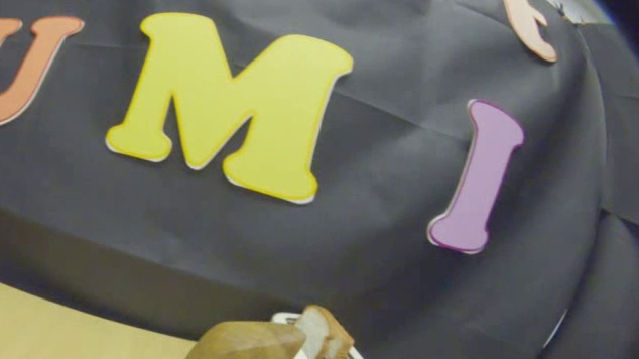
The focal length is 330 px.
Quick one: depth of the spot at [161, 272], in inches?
19.4 in
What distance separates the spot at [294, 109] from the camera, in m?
0.529 m
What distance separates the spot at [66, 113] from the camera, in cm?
46.0 cm
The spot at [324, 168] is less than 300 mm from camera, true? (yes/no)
No
